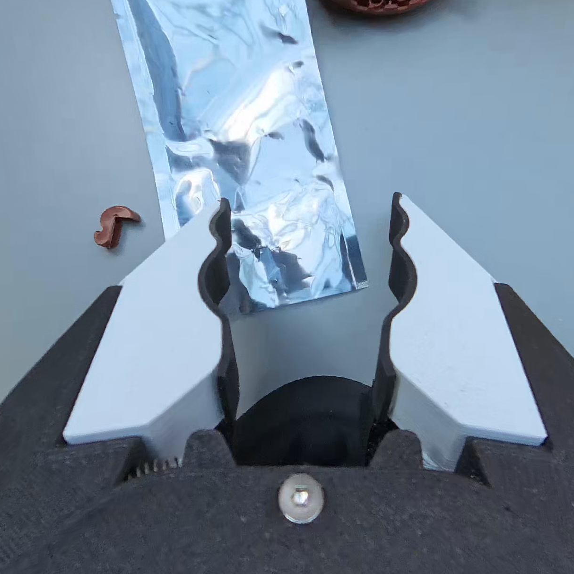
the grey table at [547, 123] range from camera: 15.2 cm.
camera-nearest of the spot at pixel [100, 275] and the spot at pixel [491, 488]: The spot at pixel [491, 488].
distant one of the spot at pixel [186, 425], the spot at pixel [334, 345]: The spot at pixel [334, 345].
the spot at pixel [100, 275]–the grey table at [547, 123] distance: 20.7 cm.
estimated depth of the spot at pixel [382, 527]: 5.2 cm.
